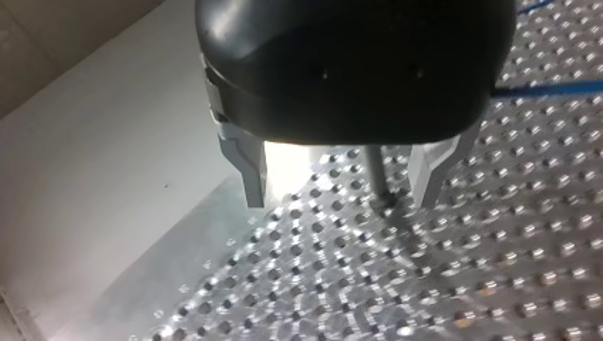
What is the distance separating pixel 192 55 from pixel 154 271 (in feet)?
5.89

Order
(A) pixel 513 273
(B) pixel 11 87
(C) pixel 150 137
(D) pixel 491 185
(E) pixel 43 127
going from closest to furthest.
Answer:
(A) pixel 513 273
(D) pixel 491 185
(C) pixel 150 137
(E) pixel 43 127
(B) pixel 11 87

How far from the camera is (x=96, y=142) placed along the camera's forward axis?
1.67m

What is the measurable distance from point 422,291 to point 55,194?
5.275 ft

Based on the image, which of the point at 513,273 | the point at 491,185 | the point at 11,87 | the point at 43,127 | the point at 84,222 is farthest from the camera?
the point at 11,87

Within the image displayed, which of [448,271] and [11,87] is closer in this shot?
[448,271]

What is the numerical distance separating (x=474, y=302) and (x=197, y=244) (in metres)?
0.18

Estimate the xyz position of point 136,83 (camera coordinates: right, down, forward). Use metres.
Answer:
(-0.748, -0.443, 1.901)

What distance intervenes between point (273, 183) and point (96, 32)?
2346 mm

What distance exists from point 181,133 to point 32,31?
1.11 m

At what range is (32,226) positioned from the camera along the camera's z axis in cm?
145.3

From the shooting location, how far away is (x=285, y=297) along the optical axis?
0.818 ft

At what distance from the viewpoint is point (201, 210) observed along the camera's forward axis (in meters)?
0.31

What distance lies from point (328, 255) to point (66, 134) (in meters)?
1.84

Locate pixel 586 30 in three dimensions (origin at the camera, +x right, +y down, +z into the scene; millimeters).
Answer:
(208, -114, 320)

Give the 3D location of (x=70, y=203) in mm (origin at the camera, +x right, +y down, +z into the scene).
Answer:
(-800, 68, 1472)

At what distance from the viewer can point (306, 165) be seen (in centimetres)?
31.2

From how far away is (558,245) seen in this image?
22.5 centimetres

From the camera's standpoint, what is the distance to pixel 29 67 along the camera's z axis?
2085mm

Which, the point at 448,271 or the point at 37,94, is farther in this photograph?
the point at 37,94

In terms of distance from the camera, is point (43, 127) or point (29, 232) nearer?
point (29, 232)

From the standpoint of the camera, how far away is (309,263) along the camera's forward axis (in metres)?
0.26

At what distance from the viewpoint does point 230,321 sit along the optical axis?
24.9 centimetres
